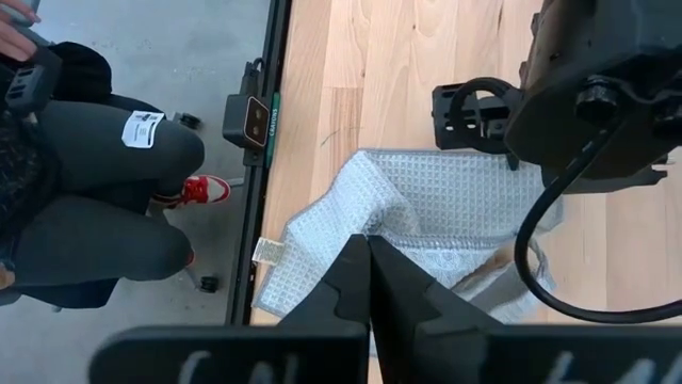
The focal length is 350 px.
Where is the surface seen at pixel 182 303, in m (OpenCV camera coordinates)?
(-0.557, 0.393, 1.206)

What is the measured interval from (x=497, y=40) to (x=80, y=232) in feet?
2.58

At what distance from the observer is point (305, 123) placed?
384 mm

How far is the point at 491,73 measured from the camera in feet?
1.15

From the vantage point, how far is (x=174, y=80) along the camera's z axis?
1.41 metres

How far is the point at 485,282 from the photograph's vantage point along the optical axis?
12.31 inches

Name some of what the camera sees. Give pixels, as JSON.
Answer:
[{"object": "fabric", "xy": [333, 221]}]

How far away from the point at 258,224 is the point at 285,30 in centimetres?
22.8

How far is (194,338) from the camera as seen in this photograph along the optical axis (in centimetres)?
3.4

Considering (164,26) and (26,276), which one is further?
(164,26)

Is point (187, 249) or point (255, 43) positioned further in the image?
point (255, 43)

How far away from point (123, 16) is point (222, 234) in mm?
1111

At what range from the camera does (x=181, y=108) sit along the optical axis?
137.6 cm

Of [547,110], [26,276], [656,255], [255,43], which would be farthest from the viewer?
[255,43]

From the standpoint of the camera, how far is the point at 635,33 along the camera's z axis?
0.388 ft

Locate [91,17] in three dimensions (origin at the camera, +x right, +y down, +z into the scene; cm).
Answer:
(-112.6, -77.7, 153.9)

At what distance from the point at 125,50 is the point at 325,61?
1.49 m

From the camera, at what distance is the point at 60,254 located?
2.189 feet
